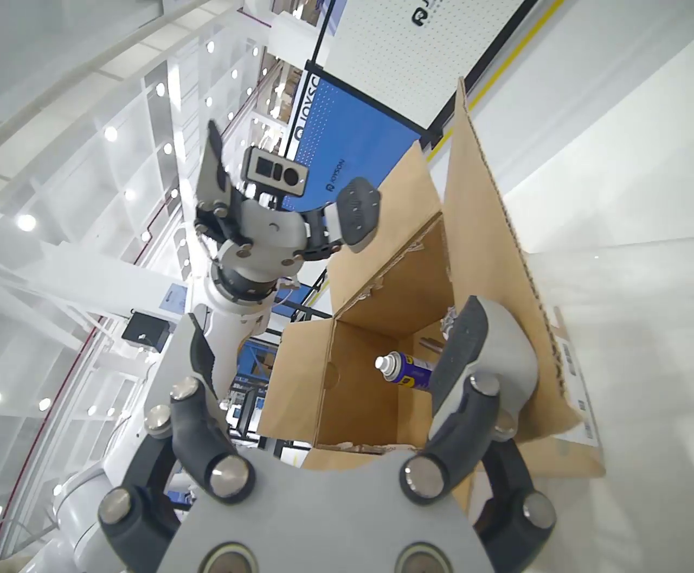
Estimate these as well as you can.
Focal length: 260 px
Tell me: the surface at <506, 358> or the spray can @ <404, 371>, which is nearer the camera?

the surface at <506, 358>

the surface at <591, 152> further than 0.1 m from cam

yes

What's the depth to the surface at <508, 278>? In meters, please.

around 0.101 m

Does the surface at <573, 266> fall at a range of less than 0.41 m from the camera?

yes

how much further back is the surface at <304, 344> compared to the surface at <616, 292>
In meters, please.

around 0.274 m

